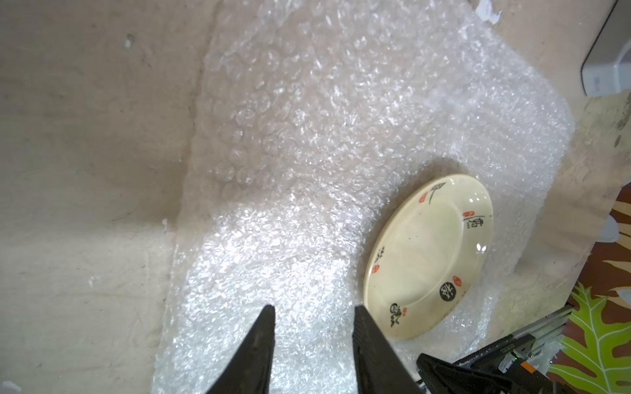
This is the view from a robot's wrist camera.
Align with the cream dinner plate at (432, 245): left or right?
Right
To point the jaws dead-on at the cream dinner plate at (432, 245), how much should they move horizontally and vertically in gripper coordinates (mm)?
Right 117 mm; down 52 mm
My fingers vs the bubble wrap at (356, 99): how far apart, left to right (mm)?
Right 27 mm
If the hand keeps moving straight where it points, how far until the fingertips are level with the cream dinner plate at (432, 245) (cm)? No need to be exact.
11 cm
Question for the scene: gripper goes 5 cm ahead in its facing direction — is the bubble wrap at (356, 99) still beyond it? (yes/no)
Yes
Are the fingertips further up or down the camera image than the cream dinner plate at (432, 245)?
Down
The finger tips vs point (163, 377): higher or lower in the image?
Higher
